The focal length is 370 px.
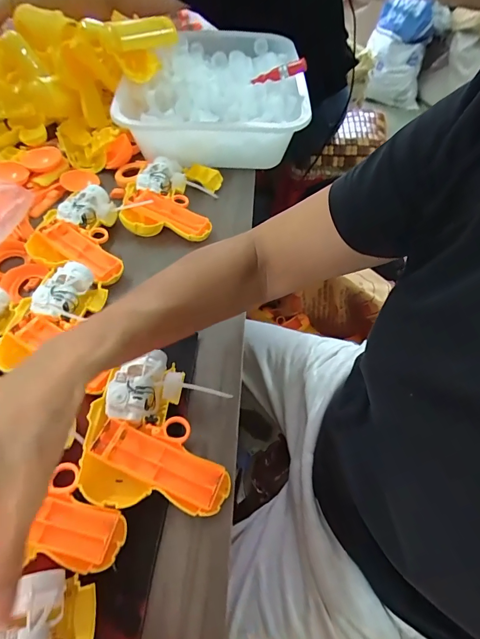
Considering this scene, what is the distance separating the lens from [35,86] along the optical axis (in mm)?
586

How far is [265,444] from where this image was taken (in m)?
0.894

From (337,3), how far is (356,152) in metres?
0.356

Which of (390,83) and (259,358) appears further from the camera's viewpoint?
(390,83)

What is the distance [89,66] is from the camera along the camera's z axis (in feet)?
1.898

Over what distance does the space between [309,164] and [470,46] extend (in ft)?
4.890

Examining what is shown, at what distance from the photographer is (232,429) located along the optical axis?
1.175ft

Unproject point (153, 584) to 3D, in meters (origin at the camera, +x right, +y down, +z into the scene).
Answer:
(-0.066, 0.201, 0.283)

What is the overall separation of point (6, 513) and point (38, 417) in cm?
5.1

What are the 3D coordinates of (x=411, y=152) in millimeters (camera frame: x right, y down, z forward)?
(113, -110, 244)

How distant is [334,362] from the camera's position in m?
0.531

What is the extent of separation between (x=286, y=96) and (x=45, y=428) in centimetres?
58.7

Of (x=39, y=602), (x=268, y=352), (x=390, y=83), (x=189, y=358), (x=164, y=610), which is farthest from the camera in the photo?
(x=390, y=83)

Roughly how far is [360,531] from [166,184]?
493 mm

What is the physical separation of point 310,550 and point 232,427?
168mm

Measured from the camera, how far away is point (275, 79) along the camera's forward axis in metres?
0.609

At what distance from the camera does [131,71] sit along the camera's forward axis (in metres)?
0.626

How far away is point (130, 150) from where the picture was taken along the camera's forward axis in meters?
0.593

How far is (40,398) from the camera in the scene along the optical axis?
206mm

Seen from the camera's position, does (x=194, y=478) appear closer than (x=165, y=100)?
Yes

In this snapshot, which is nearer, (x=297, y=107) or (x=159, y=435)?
(x=159, y=435)

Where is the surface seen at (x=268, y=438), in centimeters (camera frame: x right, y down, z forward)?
(6.8, 28.8, 90.2)

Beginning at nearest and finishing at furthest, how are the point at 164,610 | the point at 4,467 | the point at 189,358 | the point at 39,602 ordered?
the point at 4,467 < the point at 39,602 < the point at 164,610 < the point at 189,358
